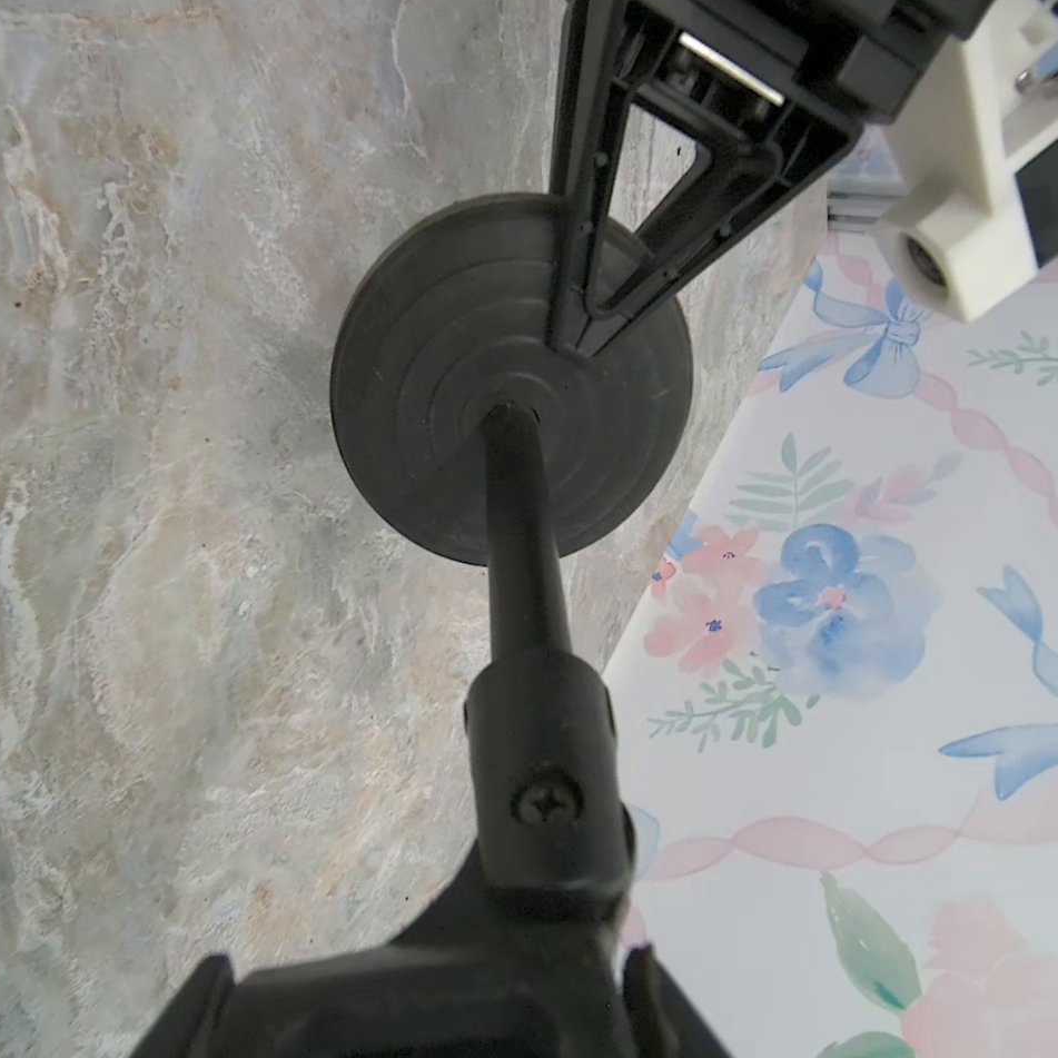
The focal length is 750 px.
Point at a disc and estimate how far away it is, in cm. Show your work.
Position in the image: (439, 348)
Endpoints: (368, 274), (639, 504)
Size in the image = √((639 − 368)² + (504 − 274)²) = 355 px
Physical size ≈ 10.9 cm
Depth = focal length × physical size ÷ size in the image = 750 × 10.9 ÷ 355 = 23.0 cm
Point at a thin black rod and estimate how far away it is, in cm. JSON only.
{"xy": [529, 571], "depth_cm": 16.0}
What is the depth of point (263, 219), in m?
0.276
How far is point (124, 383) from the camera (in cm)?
25.7
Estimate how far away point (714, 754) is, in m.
0.645
